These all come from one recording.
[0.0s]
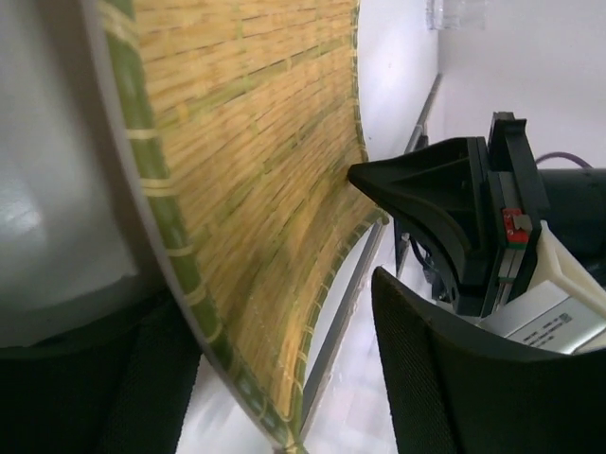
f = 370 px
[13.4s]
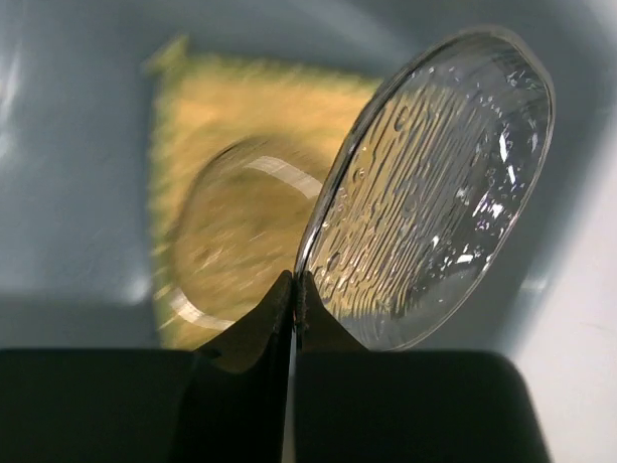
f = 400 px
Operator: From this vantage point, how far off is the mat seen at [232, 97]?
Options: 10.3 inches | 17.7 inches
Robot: 10.3 inches
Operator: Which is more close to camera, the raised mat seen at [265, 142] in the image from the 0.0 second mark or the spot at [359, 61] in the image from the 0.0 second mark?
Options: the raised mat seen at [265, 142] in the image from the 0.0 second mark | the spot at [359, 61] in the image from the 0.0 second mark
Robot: the raised mat seen at [265, 142] in the image from the 0.0 second mark
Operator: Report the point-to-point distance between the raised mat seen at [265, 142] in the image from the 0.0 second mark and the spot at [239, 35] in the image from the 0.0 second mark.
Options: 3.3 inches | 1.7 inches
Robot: 1.7 inches
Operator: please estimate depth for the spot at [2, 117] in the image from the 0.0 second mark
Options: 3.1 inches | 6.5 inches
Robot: 3.1 inches
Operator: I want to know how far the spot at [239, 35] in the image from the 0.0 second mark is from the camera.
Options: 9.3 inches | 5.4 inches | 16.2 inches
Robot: 5.4 inches
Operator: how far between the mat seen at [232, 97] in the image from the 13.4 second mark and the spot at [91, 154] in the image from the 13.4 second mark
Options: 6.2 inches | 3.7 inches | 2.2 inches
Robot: 3.7 inches
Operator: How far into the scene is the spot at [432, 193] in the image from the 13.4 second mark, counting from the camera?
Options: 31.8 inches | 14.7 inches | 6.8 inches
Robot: 6.8 inches
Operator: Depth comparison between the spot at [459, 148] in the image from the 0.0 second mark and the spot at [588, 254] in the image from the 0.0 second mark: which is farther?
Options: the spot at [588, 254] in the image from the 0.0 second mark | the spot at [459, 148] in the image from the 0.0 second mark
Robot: the spot at [459, 148] in the image from the 0.0 second mark
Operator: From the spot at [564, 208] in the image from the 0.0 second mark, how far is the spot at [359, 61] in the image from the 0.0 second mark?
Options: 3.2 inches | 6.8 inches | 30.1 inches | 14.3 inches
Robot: 6.8 inches
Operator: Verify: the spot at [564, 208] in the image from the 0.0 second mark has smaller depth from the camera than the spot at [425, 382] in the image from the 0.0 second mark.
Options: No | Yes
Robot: No
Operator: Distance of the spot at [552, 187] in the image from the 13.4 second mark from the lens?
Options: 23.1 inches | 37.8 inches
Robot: 23.1 inches
